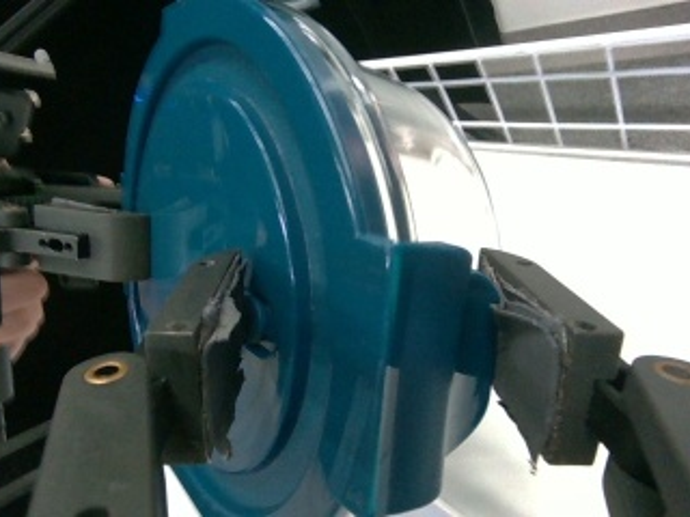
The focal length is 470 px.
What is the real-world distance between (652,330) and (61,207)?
364 millimetres

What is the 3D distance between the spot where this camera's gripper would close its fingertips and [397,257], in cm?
4.6

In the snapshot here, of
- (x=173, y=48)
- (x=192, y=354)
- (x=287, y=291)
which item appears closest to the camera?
(x=192, y=354)

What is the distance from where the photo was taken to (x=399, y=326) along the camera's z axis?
0.07 m

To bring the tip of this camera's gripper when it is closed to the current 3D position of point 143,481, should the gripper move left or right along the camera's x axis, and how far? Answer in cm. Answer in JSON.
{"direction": "left", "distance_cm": 2.3}

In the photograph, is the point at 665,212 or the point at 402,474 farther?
the point at 665,212

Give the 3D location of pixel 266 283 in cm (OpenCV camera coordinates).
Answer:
(-1.6, 0.5, 9.4)

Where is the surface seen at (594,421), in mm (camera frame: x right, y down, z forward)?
(35, 23, 68)

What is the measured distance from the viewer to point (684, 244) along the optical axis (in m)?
0.36

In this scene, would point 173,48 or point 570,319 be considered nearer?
point 570,319

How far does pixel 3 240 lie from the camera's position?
0.15 meters

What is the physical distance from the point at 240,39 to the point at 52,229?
10.0 centimetres

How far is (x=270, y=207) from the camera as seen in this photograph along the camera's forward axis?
0.296 feet

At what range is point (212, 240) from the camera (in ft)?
0.41

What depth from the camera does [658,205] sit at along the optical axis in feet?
1.27

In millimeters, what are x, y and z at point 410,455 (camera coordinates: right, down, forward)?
(10, 31, 74)

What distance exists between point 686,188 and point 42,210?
439mm

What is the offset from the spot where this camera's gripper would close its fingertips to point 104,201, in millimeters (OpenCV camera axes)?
(-114, -33, 98)

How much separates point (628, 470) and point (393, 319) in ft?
0.12

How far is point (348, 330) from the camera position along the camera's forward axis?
0.08m

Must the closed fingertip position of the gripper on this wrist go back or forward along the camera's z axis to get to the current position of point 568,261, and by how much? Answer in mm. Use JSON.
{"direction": "forward", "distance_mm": 284}

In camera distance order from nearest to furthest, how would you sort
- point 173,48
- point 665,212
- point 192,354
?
point 192,354 < point 173,48 < point 665,212

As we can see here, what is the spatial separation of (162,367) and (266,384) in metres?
0.04

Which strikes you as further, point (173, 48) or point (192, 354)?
point (173, 48)

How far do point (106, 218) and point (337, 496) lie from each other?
0.377 ft

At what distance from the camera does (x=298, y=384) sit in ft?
0.28

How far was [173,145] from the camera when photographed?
153 mm
